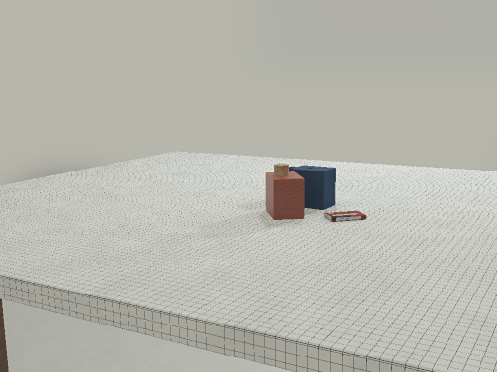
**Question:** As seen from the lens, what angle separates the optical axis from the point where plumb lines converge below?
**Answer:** About 80°

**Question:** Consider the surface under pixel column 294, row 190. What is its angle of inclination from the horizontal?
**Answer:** About 90°

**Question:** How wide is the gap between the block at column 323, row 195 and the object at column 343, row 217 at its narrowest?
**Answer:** About 4.4 centimetres

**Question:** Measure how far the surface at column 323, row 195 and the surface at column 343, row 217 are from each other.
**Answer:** About 7.9 centimetres

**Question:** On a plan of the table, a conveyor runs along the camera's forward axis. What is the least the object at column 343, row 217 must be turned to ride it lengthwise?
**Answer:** About 77°

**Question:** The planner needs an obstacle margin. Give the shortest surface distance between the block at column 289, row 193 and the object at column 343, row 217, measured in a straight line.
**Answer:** About 3.1 centimetres

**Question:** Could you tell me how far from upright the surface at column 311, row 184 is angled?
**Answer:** About 0°

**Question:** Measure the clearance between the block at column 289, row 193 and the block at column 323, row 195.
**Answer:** About 1.3 centimetres

